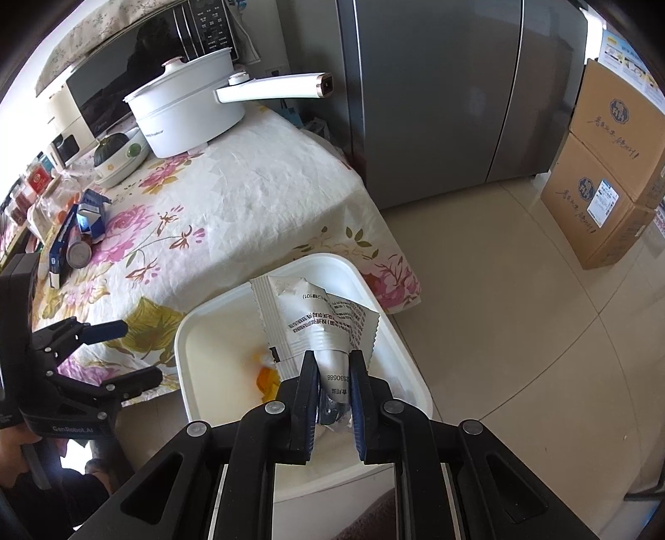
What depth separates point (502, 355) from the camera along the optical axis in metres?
0.43

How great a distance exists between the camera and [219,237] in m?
0.26

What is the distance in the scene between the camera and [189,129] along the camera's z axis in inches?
14.35

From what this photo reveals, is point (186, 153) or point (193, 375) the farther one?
point (186, 153)

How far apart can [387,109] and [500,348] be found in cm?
52.7

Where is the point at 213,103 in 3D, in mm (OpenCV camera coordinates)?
(-211, -305, 354)

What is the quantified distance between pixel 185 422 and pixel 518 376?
72.9 centimetres

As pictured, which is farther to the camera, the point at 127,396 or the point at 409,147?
the point at 409,147

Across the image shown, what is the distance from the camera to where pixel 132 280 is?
242mm

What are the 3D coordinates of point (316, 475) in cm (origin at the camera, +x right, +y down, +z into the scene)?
(-1.5, 18.4, 17.8)

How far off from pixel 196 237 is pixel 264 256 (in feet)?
0.28

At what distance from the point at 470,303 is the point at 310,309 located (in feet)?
1.60

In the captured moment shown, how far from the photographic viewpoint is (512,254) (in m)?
0.57

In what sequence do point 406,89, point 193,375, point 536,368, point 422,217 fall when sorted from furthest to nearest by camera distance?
1. point 422,217
2. point 536,368
3. point 406,89
4. point 193,375

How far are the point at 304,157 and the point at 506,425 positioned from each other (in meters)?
0.60

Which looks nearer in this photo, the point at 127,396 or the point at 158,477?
the point at 158,477

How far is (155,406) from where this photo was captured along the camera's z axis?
44.0 cm

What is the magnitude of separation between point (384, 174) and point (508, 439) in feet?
2.03

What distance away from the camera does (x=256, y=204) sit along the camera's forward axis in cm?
27.7

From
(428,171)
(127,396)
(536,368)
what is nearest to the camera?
(127,396)

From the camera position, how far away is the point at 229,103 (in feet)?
1.26

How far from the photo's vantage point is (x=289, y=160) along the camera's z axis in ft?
1.07

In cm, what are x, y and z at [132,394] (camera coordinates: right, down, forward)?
(-14.4, 8.5, 12.6)
